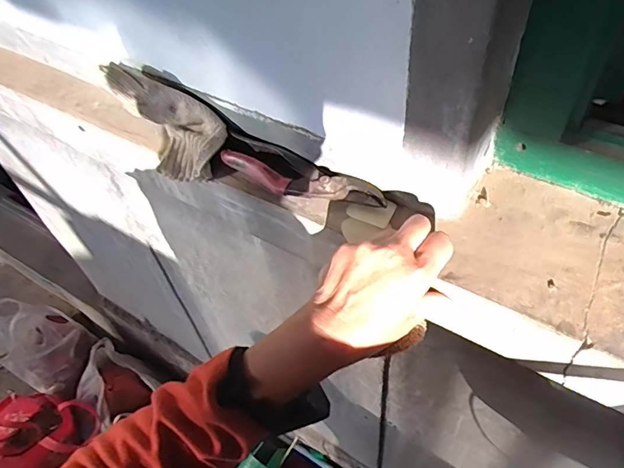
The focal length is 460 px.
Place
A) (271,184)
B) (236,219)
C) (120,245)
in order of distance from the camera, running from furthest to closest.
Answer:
1. (120,245)
2. (236,219)
3. (271,184)

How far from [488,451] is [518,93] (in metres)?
0.52

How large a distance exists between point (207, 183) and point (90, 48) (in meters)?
0.32

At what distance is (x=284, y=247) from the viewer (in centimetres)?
49.0

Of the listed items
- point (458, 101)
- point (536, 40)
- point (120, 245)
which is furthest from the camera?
point (120, 245)

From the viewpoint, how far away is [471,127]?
0.33 m

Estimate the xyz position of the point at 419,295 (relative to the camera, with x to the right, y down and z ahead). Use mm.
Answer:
(82, 47, 341)

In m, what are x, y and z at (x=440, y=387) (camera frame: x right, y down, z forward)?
(0.174, 0.209, 0.596)

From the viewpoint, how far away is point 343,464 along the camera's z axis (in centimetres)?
115.3

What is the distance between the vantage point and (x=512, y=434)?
560mm

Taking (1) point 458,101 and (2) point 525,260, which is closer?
(1) point 458,101

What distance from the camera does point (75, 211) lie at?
107.6cm

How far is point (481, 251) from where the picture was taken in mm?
383

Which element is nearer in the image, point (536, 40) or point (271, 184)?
point (536, 40)

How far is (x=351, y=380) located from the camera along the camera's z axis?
779mm

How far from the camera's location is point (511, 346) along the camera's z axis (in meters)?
0.37

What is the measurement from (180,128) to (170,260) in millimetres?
443

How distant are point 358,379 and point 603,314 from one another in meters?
0.49

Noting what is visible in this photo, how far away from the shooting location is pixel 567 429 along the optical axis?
487mm

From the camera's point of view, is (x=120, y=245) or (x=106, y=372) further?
(x=106, y=372)

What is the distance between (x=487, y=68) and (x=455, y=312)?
0.639 ft

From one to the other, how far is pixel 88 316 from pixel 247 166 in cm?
158.0

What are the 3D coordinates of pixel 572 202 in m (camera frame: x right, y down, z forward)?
(0.236, -0.029, 0.398)
